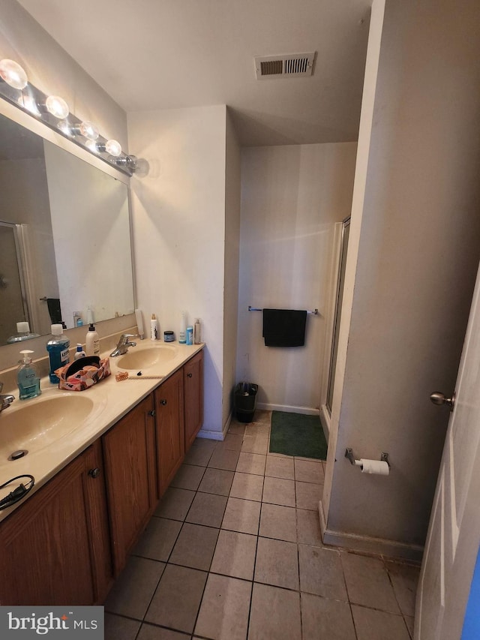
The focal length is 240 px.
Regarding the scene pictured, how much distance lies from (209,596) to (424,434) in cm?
119

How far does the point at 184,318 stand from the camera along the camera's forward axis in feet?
6.15

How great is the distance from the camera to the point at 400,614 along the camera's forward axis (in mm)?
1028

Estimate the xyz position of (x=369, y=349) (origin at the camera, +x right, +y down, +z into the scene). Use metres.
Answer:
(0.58, 0.13, 1.10)

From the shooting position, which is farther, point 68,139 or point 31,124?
point 68,139

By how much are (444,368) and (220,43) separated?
1.85 m

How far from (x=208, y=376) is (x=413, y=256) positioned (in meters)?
1.54

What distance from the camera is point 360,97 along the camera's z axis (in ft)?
5.03

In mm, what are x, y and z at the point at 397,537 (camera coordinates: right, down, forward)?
(802, 1111, 1241)

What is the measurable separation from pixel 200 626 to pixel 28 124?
7.38ft

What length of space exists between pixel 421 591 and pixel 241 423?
1520mm

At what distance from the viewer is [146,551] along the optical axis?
4.01 feet

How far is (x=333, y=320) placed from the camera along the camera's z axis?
7.38ft

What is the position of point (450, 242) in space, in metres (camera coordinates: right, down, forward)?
(0.84, -0.31, 0.97)

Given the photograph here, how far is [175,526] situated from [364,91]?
2.34 meters

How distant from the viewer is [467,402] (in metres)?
0.74

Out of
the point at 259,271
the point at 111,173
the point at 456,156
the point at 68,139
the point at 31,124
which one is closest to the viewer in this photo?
the point at 456,156

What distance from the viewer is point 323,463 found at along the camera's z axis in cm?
187

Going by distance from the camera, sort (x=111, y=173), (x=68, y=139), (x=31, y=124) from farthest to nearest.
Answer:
(x=111, y=173) > (x=68, y=139) > (x=31, y=124)

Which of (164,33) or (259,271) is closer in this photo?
(164,33)

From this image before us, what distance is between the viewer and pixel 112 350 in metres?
1.62

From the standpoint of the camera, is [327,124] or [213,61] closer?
[213,61]

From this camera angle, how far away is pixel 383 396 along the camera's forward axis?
112 centimetres
